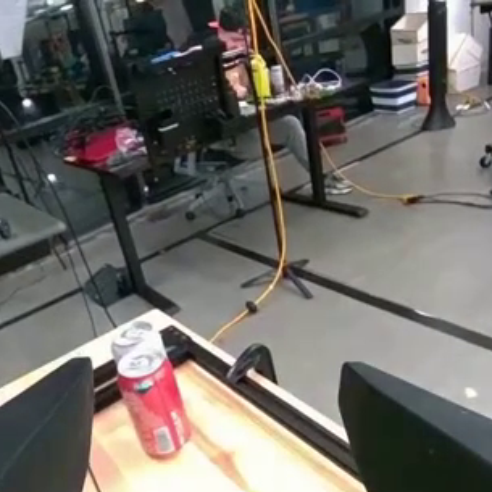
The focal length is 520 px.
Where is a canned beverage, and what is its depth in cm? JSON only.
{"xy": [147, 384], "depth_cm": 58.2}
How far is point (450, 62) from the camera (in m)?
4.893
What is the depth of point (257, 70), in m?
2.808
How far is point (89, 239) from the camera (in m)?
3.775
